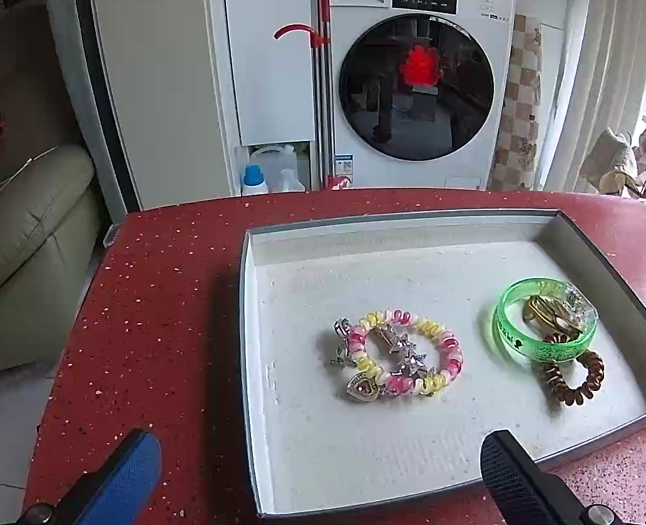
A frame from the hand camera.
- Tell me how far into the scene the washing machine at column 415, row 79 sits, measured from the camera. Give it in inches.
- 42.4 inches
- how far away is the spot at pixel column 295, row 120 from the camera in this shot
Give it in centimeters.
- 118.6 centimeters
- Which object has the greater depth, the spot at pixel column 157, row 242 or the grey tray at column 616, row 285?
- the spot at pixel column 157, row 242
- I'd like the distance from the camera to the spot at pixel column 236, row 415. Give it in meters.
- 0.212 meters
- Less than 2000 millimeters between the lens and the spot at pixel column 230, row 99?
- yep
